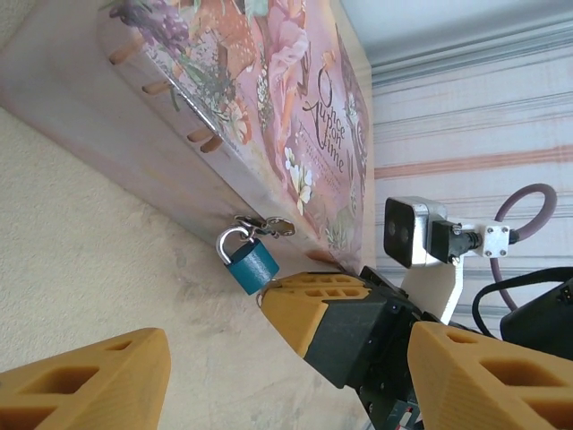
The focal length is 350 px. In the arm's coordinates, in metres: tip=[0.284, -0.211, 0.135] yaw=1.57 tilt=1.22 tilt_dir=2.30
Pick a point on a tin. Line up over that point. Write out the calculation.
Tin: at (268, 81)
Where the gripper would land: (29, 319)
Gap right in the picture ≈ 0.042 m
Gap up in the picture ≈ 0.111 m
Picture right, in the arm's axes = (cos(yaw), sin(yaw)) = (cos(1.57), sin(1.57)) = (0.001, 1.000)
Picture up, in the arm's axes = (-sin(yaw), cos(yaw)) = (-1.000, 0.001)
Move = gap right × picture right + gap up × picture up = 0.042 × (0.001, 1.000) + 0.111 × (-1.000, 0.001) = (-0.111, 0.042) m
Target = tip + move = (0.284, -0.211) + (-0.111, 0.042) = (0.173, -0.169) m
Distance to move = √((-0.111)² + 0.042²) = 0.119 m
Already lined up (within 0.02 m)? 0.119 ≥ 0.02, so no
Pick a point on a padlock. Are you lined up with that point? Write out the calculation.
Padlock: at (252, 265)
Where the gripper would land: (29, 319)
Gap right in the picture ≈ 0.080 m
Gap up in the picture ≈ 0.026 m
Picture right, in the arm's axes = (cos(yaw), sin(yaw)) = (cos(1.57), sin(1.57)) = (0.001, 1.000)
Picture up, in the arm's axes = (-sin(yaw), cos(yaw)) = (-1.000, 0.001)
Move = gap right × picture right + gap up × picture up = 0.080 × (0.001, 1.000) + 0.026 × (-1.000, 0.001) = (-0.026, 0.080) m
Target = tip + move = (0.284, -0.211) + (-0.026, 0.080) = (0.258, -0.131) m
Distance to move = √((-0.026)² + 0.080²) = 0.084 m
Lined up (within 0.02 m)? 0.084 ≥ 0.02, so no
